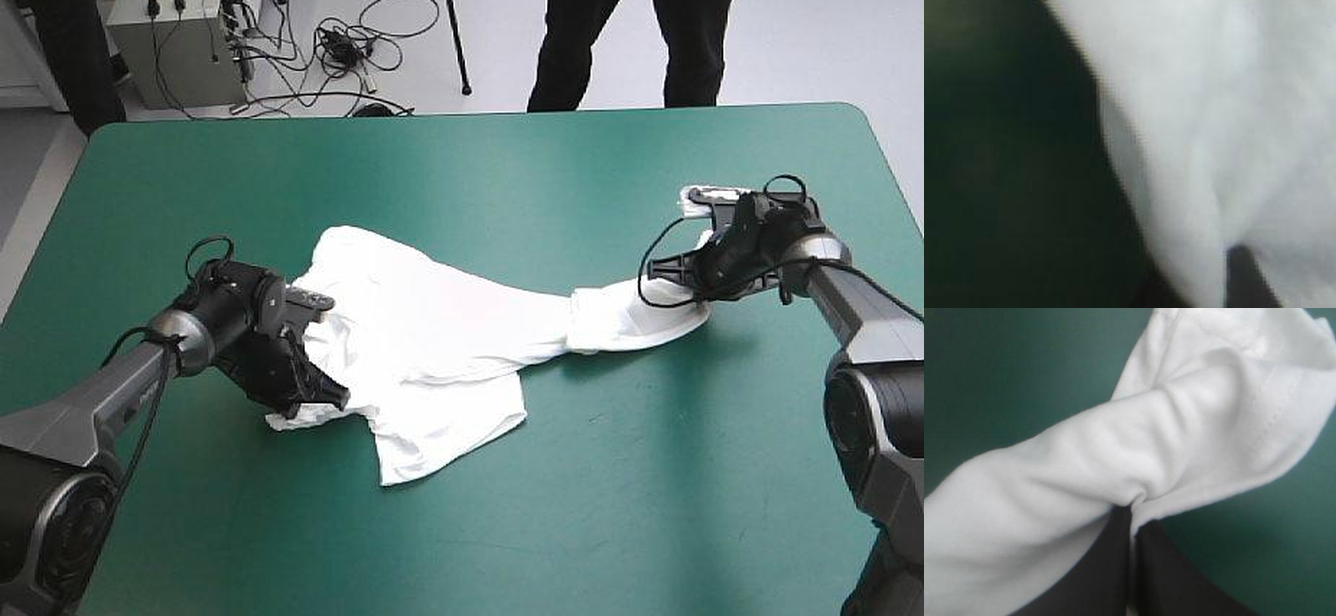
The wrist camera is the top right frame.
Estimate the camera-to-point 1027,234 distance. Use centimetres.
12.1 cm
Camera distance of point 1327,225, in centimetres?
11.3 cm
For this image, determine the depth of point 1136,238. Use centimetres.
11.9 cm
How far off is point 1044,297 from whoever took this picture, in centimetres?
12.7 cm
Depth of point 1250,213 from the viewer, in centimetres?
11.2 cm
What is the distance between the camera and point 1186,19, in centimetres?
10.1 cm
